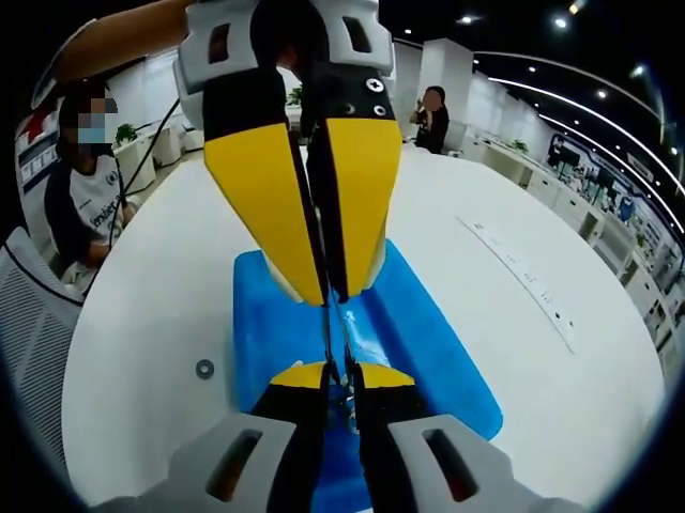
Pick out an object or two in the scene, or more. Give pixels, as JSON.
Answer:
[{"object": "tweezers", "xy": [330, 321]}]

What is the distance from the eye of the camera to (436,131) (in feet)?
6.06

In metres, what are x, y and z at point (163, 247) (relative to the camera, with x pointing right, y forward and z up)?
(-0.235, 0.224, 0.018)

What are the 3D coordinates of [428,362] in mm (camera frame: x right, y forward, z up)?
(56, 132, -68)

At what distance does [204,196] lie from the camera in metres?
0.33

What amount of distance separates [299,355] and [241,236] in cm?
16.8

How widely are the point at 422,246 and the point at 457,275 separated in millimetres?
59

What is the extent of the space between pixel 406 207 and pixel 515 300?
0.717 feet

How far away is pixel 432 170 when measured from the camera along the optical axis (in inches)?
21.75

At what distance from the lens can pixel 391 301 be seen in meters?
0.18

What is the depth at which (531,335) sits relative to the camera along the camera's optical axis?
0.569ft

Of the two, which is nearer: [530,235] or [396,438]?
[396,438]

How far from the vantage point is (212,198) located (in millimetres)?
327

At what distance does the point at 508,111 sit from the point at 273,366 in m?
6.28

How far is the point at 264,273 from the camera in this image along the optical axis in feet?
0.53

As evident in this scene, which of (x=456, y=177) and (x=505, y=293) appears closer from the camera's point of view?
(x=505, y=293)

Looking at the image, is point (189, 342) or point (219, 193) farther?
point (219, 193)

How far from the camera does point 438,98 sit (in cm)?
156.5
